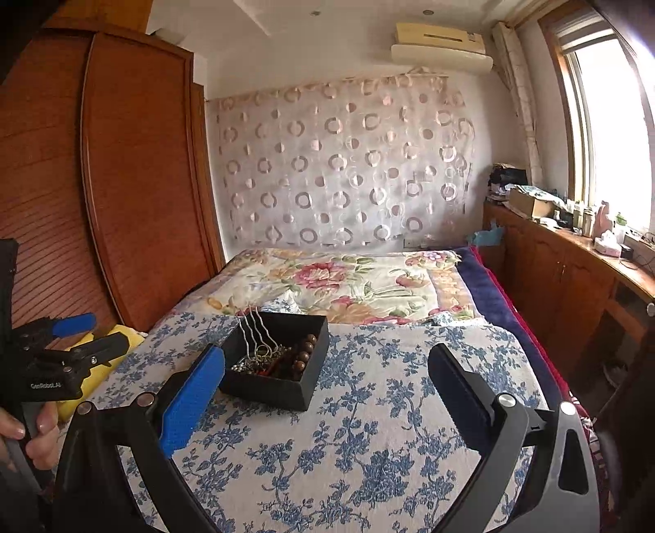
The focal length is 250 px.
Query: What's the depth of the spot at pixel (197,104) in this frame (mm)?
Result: 1670
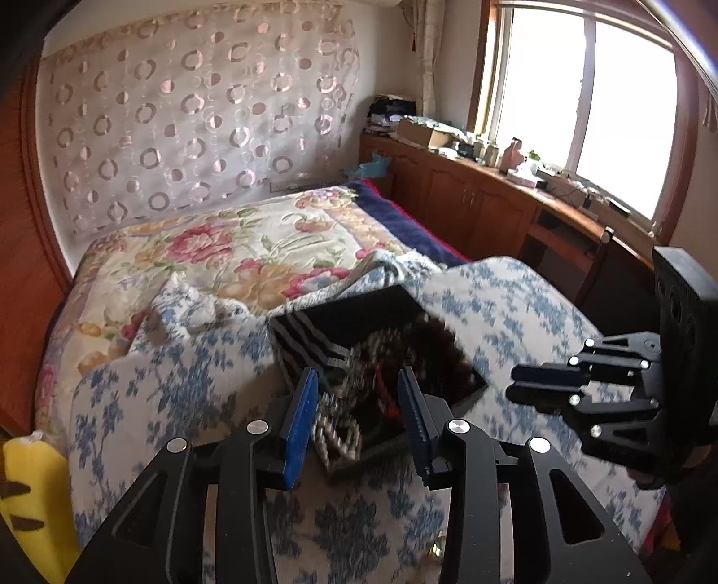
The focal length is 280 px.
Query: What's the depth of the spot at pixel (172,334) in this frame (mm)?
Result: 510
